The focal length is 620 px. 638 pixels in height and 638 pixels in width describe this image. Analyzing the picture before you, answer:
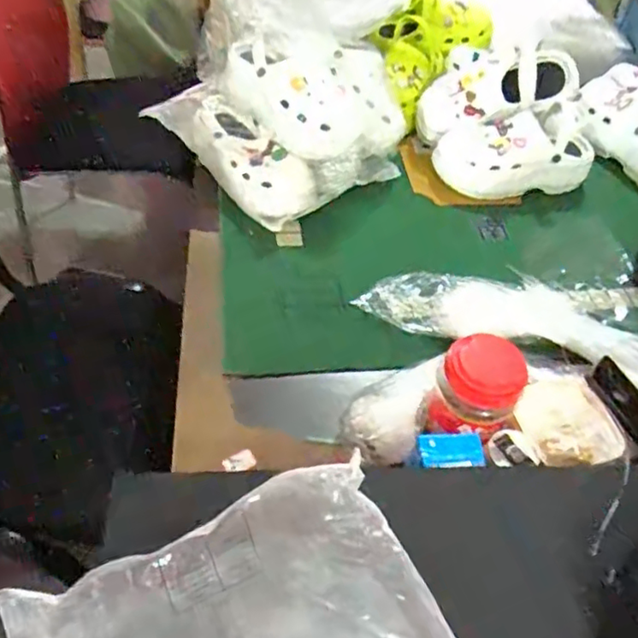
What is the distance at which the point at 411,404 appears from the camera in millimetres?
715

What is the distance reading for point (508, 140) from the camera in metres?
1.008

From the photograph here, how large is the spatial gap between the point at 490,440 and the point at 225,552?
0.313m

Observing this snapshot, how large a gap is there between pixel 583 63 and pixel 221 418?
1.103m

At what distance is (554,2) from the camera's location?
1.494 m

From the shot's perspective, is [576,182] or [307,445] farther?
[576,182]

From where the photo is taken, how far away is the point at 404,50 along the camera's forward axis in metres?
1.107

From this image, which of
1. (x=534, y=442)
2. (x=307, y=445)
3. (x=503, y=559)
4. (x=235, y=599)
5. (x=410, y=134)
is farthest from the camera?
(x=410, y=134)

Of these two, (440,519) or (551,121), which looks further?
(551,121)

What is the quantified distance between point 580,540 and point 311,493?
25.2cm

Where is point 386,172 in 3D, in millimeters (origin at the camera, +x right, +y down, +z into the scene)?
(114, -249, 1055)

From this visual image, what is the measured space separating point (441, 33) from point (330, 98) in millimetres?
457

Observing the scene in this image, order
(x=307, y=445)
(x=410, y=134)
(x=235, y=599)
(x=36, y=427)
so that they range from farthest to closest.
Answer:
(x=410, y=134) → (x=36, y=427) → (x=307, y=445) → (x=235, y=599)

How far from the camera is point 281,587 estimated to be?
498 millimetres

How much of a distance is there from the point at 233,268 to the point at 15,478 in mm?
430

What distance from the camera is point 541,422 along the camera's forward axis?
0.697 metres

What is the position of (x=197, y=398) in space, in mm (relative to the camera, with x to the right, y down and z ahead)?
(-148, 97, 758)

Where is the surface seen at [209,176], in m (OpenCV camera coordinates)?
(-0.169, -0.221, 0.965)

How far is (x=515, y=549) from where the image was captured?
1.842 ft

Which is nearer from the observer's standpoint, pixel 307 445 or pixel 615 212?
pixel 307 445

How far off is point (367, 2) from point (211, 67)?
41.5 centimetres

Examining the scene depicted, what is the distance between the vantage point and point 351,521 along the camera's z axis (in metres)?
0.530

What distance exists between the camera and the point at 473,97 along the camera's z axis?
1.026 m
